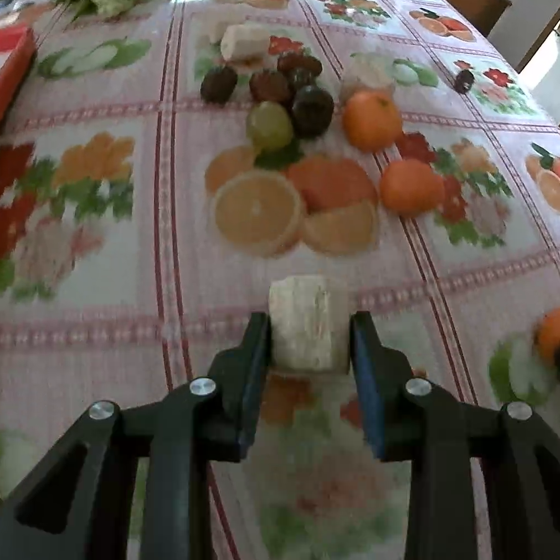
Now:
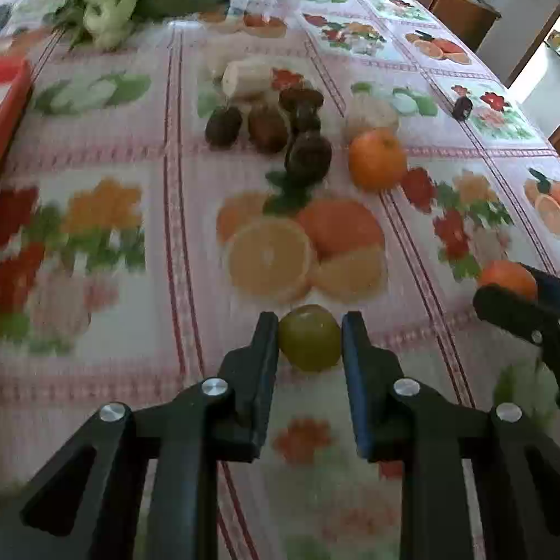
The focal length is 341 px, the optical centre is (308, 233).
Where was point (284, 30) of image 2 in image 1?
[287, 2]
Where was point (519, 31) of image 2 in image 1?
[529, 19]
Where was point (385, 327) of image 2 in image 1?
[375, 285]
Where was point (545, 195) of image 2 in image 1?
[547, 170]
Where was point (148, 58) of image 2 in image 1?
[149, 26]
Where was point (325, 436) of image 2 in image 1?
[304, 394]
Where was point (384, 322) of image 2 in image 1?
[374, 280]
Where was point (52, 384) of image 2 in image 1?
[32, 329]
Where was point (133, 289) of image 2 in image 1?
[118, 236]
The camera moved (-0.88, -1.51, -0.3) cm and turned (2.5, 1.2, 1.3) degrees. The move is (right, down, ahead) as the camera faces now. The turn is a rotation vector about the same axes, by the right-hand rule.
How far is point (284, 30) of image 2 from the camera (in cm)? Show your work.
Same point in image 1: (287, 2)
Lens distortion: too large to triangulate
Depth by eye ≈ 29.2 cm
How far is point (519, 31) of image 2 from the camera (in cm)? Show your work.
Same point in image 1: (529, 19)
Lens distortion: too large to triangulate
Depth by eye ≈ 108.8 cm
